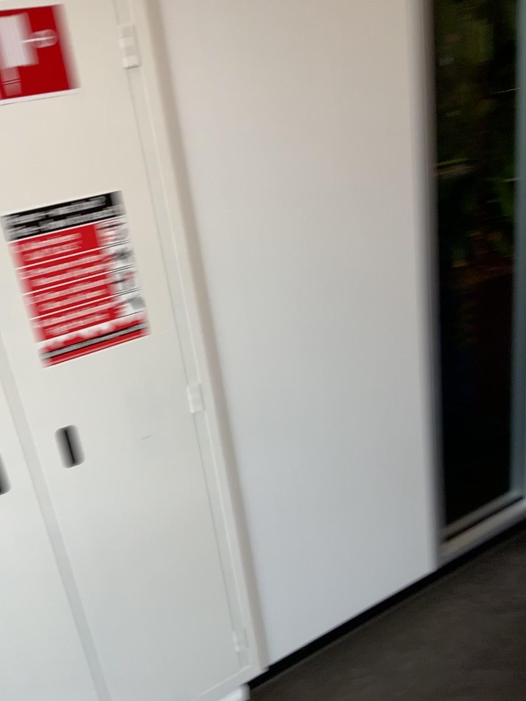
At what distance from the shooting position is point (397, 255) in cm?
166

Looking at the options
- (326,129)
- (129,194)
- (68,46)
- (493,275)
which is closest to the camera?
(68,46)

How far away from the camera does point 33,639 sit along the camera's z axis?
142cm

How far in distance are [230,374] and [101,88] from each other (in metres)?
0.64

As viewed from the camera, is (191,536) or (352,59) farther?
(191,536)

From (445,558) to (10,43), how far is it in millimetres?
1844

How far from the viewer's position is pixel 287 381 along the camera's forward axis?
1.60m

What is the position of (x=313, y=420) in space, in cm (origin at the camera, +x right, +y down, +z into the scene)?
(12, 17, 167)

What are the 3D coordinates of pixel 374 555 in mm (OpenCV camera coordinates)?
(314, 576, 1939)

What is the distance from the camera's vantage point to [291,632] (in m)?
1.86

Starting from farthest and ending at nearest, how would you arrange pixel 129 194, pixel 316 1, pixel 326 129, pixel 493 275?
pixel 493 275 → pixel 326 129 → pixel 316 1 → pixel 129 194

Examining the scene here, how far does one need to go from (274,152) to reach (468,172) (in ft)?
3.84

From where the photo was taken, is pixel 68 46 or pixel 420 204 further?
pixel 420 204

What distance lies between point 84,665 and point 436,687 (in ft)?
2.94

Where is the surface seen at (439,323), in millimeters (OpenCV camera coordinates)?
(640, -98, 2497)

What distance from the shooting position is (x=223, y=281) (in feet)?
4.70

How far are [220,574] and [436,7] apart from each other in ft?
5.66

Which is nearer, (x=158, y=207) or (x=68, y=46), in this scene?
(x=68, y=46)

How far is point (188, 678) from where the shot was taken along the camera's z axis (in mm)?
1687

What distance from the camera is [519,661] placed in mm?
1822

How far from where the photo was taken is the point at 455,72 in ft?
7.54

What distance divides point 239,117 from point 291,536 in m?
1.02

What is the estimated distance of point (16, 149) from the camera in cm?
113
